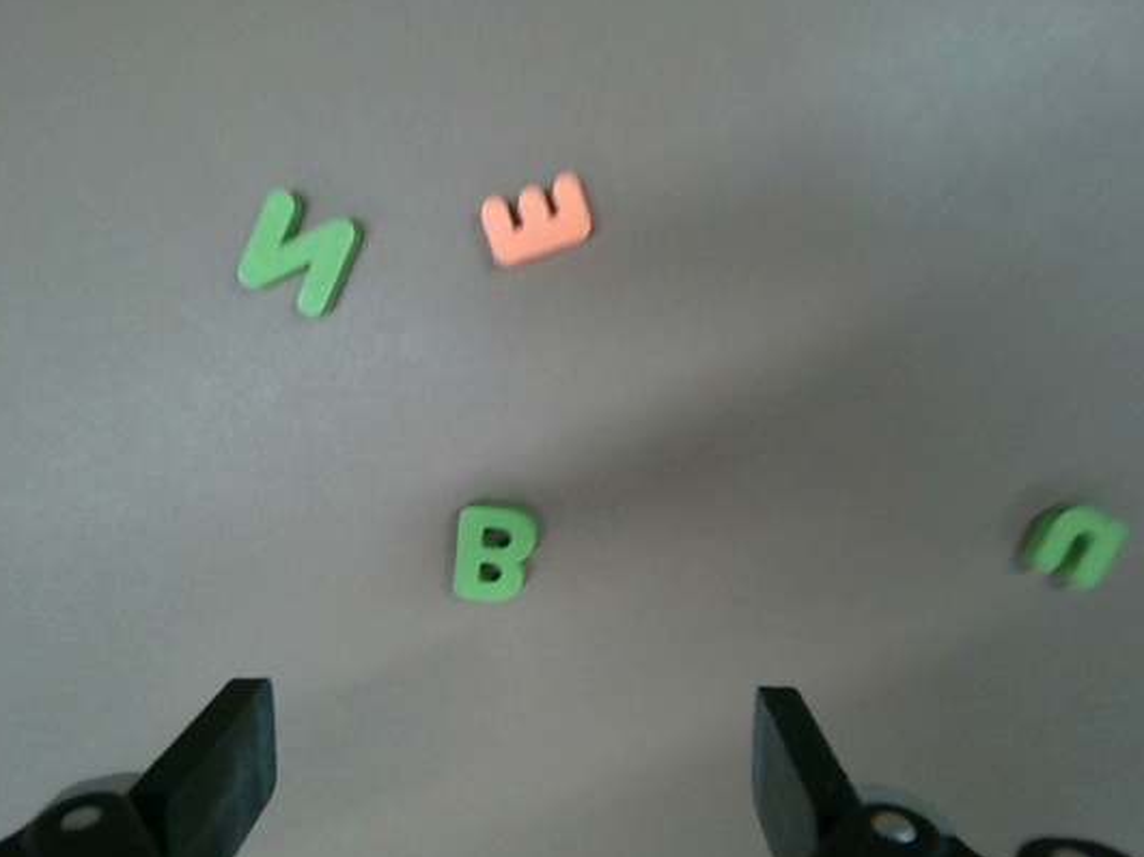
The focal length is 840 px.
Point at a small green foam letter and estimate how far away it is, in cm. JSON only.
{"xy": [324, 250], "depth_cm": 26.0}
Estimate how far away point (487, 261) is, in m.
0.27
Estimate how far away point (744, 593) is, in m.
0.28
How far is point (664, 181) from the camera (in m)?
0.27
